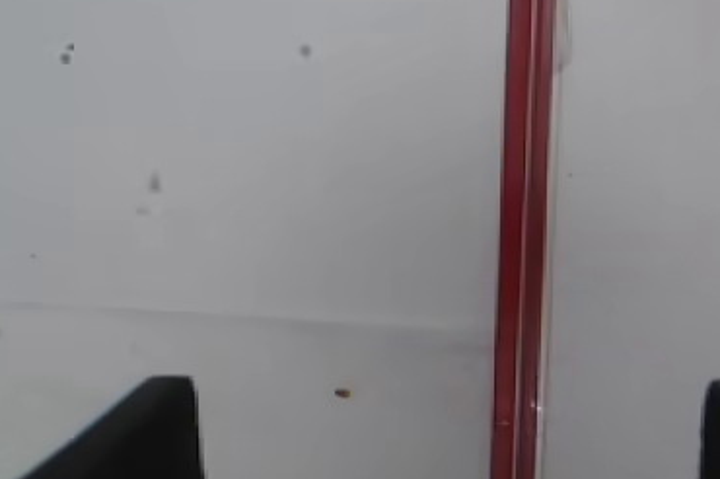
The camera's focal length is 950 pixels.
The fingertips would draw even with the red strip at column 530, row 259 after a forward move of 9.6 centimeters.
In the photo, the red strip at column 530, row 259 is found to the right of the gripper.
